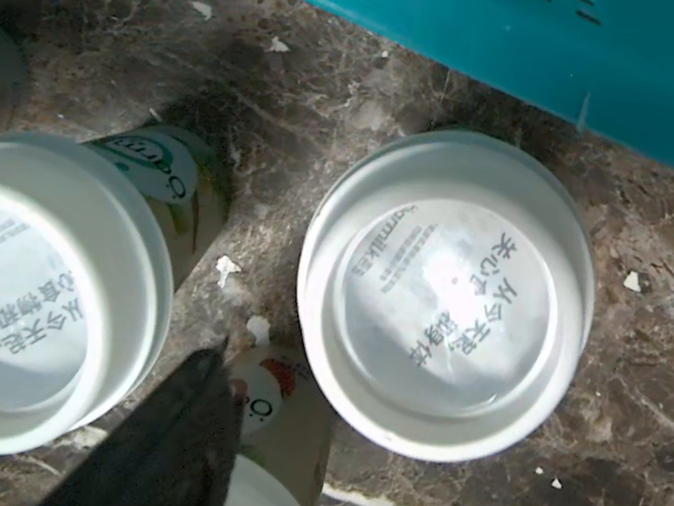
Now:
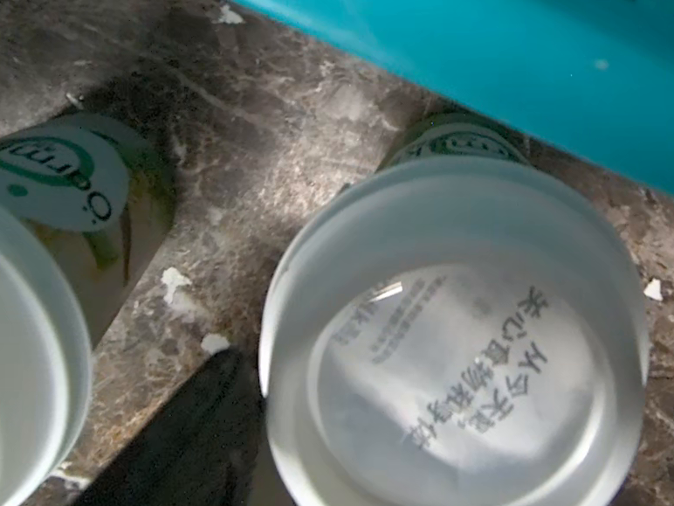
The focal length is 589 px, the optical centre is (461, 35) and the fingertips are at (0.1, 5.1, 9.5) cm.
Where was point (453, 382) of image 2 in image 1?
[443, 309]
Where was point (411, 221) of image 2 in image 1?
[409, 171]
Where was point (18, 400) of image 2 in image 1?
[125, 302]
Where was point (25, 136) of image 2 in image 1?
[122, 135]
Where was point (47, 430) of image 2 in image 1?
[141, 337]
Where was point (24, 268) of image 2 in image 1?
[131, 210]
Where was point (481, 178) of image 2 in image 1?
[463, 145]
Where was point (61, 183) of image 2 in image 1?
[151, 166]
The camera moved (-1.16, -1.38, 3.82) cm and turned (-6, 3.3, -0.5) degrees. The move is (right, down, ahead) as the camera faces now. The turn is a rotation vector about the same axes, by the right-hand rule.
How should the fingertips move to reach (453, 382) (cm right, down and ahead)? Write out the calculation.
Same point in image 1: (443, 309)
Lens distortion: small
Corrected for the turn = (443, 309) rotated by (6, -3.3, 0.5) degrees = (408, 238)
Disparity in y = 238 - 382 = -144 px
Pixels from centre = 238 - 35 = 203 px
Depth = (focal length · move down - pixels from centre · move ahead) / disparity = (589 · (-1.38) - 203 · 3.82) / (-144) = (-812.82 - 775.46) / (-144) = -1588.28 / (-144) = 11.0 cm
Right of the camera ≈ -0.2 cm
Down from the camera ≈ 6.0 cm
From the fingertips = (right, down, depth) - fingertips = (-0.2, 6.0, 11.0) - (0.1, 5.1, 9.5) = (-0.3, 0.9, 1.5) cm
Between the fingers? maybe
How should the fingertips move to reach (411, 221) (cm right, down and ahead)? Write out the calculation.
Same point in image 1: (409, 171)
Lens distortion: small
Corrected for the turn = (409, 171) rotated by (6, -3.3, 0.5) degrees = (375, 107)
Disparity in y = 107 - 221 = -114 px
Pixels from centre = 107 - 35 = 72 px
Depth = (focal length · move down - pixels from centre · move ahead) / disparity = (589 · (-1.38) - 72 · 3.82) / (-114) = (-812.82 - 275.04) / (-114) = -1087.86 / (-114) = 9.5 cm
Right of the camera ≈ -0.8 cm
Down from the camera ≈ 2.8 cm
From the fingertips = (right, down, depth) - fingertips = (-0.8, 2.8, 9.5) - (0.1, 5.1, 9.5) = (-0.9, -2.3, 0.0) cm
Between the fingers? no
